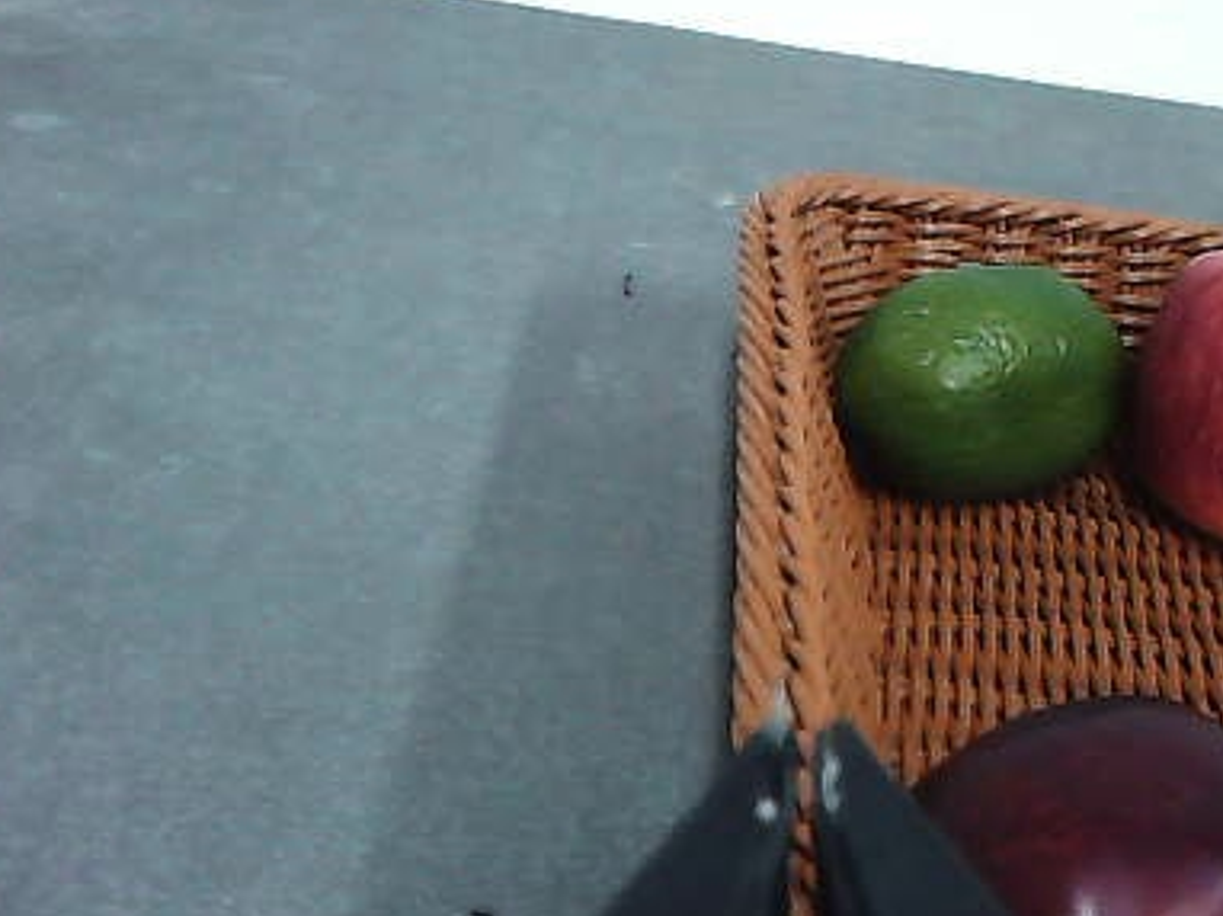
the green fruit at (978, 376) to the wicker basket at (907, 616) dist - 5.8 centimetres.
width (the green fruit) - 7.0 centimetres.
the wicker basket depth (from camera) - 32.7 centimetres.
